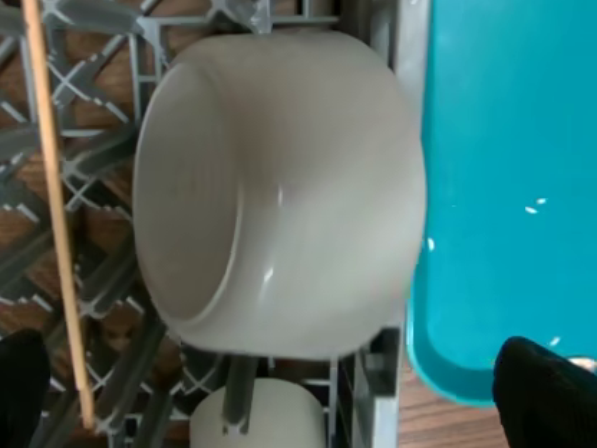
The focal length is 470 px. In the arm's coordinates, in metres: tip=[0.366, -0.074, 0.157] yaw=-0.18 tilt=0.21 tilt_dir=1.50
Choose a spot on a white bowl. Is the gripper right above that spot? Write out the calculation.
White bowl: at (273, 211)
Going straight down, the gripper lands at: (273, 290)
Error right in the picture: about 0.000 m
Error up in the picture: about 0.022 m
Picture right, in the arm's axes = (cos(yaw), sin(yaw)) = (cos(-0.18), sin(-0.18)) = (0.984, -0.179)
Picture up, in the arm's axes = (-sin(yaw), cos(yaw)) = (0.179, 0.984)
Move = error right * picture right + error up * picture up = 0.000 * (0.984, -0.179) + 0.022 * (0.179, 0.984) = (0.004, 0.022) m
Goal = tip + move = (0.366, -0.074) + (0.004, 0.022) = (0.370, -0.052) m
Length of the move = sqrt(0.004^2 + 0.022^2) = 0.022 m
Lined up (within 0.02 m)? 0.022 >= 0.02, so no
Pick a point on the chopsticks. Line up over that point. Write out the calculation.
Chopsticks: at (53, 190)
Going straight down, the gripper lands at: (273, 290)
Error right in the picture: about -0.109 m
Error up in the picture: about 0.001 m
Picture right, in the arm's axes = (cos(yaw), sin(yaw)) = (cos(-0.18), sin(-0.18)) = (0.984, -0.179)
Picture up, in the arm's axes = (-sin(yaw), cos(yaw)) = (0.179, 0.984)
Move = error right * picture right + error up * picture up = -0.109 * (0.984, -0.179) + 0.001 * (0.179, 0.984) = (-0.107, 0.020) m
Goal = tip + move = (0.366, -0.074) + (-0.107, 0.020) = (0.259, -0.054) m
Length of the move = sqrt((-0.107)^2 + 0.020^2) = 0.109 m
Lined up to begin with (within 0.02 m)? 0.109 >= 0.02, so no
